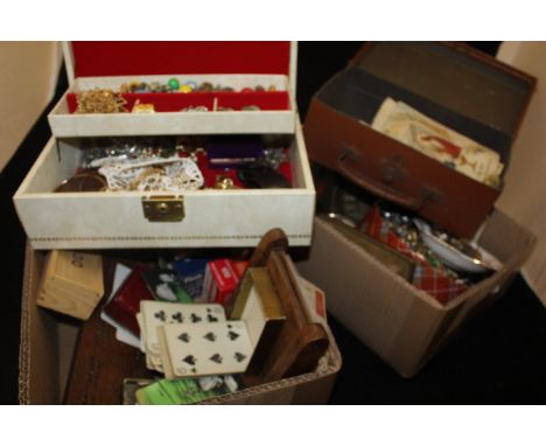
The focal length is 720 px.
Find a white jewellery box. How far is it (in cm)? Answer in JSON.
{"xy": [159, 206], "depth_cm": 71.7}
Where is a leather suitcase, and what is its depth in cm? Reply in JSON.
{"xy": [435, 96], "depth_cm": 94.8}
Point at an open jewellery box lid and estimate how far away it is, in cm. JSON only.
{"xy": [182, 57], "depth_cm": 86.6}
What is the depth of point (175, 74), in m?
0.88
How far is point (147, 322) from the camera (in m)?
0.78
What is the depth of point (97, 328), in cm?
83.7
